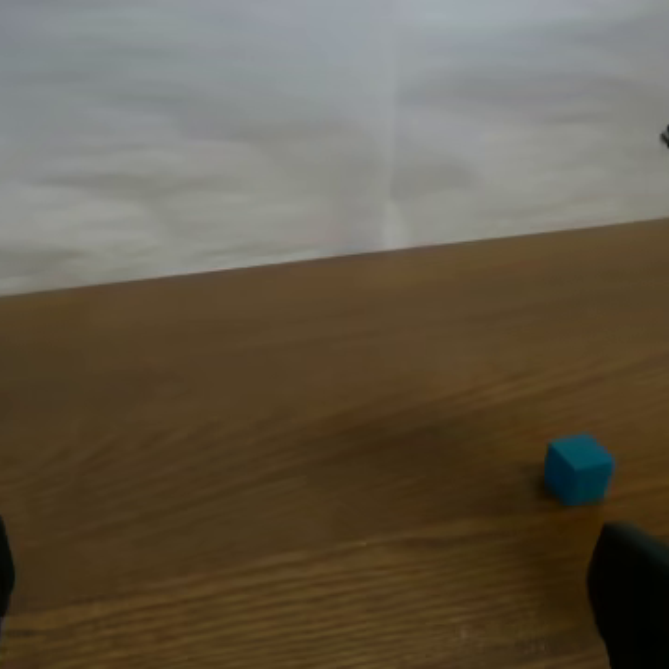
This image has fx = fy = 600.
how far left or right do the fingers have to go to be in line with the small blue cube seen at [580, 465]
[A] left 146mm
[B] right 146mm
Answer: B
How far forward must the end effector still travel before its fingertips draw even with the small blue cube seen at [580, 465]?
[A] 37mm
[B] 66mm
[C] 115mm
[D] 204mm
Answer: D
